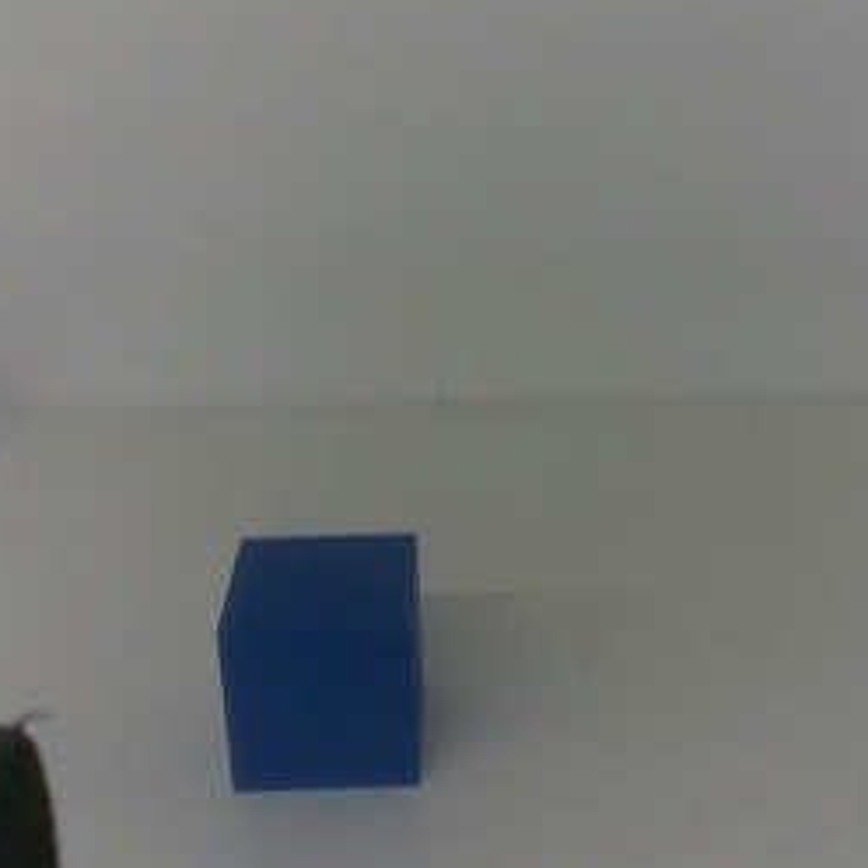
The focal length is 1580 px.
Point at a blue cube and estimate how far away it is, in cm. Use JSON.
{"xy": [320, 635], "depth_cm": 40.2}
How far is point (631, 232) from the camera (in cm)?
61.5
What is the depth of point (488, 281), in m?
0.625
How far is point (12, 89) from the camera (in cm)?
59.5
